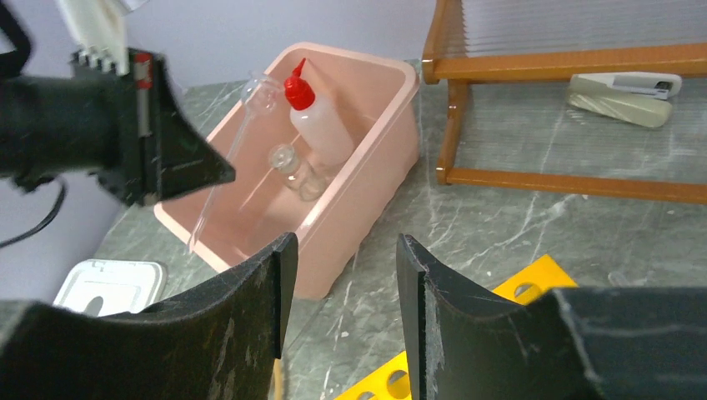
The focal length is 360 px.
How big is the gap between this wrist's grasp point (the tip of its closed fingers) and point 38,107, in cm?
17.8

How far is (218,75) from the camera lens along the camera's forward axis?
76.5 cm

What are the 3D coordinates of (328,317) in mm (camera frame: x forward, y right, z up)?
(436, -39, -143)

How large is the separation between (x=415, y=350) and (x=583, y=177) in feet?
1.24

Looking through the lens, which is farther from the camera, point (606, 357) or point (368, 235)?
point (368, 235)

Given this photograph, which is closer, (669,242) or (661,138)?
(669,242)

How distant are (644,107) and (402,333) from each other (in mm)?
360

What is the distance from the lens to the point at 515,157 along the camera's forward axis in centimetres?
45.3

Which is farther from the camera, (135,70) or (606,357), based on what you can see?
(135,70)

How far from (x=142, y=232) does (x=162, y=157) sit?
463mm

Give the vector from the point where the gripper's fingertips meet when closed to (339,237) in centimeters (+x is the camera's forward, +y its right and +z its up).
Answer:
(25.0, -1.7, -2.5)

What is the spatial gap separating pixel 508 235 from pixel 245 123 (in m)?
0.35

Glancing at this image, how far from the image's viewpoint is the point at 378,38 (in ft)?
1.93

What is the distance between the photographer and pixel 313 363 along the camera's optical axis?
0.41 metres

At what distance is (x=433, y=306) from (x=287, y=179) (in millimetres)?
436

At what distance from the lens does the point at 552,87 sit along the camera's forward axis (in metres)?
0.48

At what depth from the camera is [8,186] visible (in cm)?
55.0

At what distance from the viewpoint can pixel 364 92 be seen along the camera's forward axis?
1.546 ft

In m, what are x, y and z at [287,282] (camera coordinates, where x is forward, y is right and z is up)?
(0.128, -0.026, -0.030)

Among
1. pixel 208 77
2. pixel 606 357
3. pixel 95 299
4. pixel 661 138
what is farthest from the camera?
pixel 208 77

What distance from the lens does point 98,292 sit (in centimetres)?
56.9

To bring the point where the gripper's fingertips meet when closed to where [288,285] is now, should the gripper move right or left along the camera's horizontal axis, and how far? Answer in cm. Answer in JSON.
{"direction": "left", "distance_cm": 2.0}

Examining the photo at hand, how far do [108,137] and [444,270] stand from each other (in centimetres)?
21.3

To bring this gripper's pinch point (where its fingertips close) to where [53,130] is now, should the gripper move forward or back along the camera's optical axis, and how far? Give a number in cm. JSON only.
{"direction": "forward", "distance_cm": 4.1}

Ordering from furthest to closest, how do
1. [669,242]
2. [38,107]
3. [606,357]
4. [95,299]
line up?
[95,299], [669,242], [38,107], [606,357]

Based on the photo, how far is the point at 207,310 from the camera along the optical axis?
71 millimetres

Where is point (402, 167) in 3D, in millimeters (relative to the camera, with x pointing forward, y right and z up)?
(460, 54, 40)
